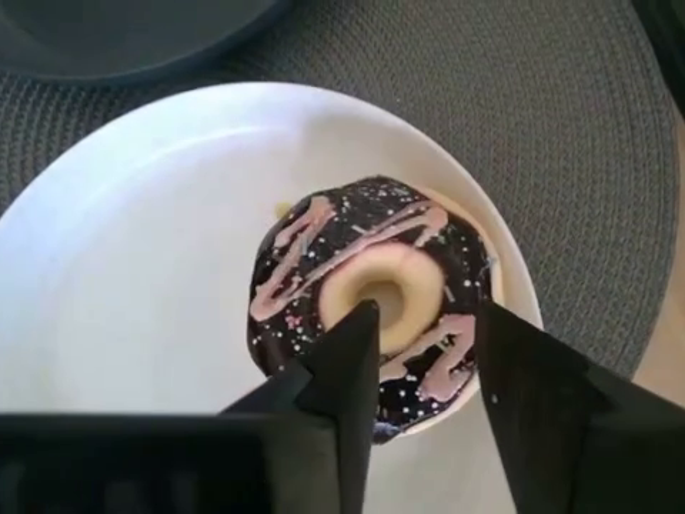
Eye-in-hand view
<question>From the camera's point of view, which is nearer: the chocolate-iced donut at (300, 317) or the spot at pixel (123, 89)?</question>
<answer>chocolate-iced donut at (300, 317)</answer>
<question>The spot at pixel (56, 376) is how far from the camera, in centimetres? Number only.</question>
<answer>17</answer>
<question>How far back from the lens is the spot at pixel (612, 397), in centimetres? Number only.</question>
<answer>6</answer>
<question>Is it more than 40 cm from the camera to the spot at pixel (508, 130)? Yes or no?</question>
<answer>no</answer>
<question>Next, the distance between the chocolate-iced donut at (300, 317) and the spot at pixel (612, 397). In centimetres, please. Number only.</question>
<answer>9</answer>
